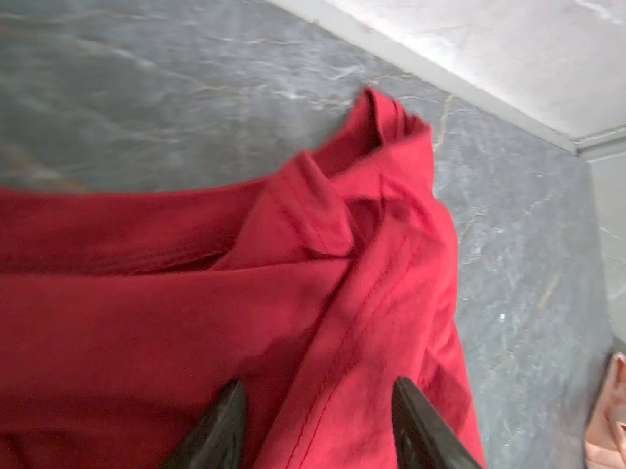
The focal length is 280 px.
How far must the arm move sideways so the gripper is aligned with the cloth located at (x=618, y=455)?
Right 12.6 inches
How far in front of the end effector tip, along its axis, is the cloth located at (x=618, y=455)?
4.1 inches
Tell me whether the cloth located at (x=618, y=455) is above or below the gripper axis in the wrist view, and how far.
Down 9.4 inches
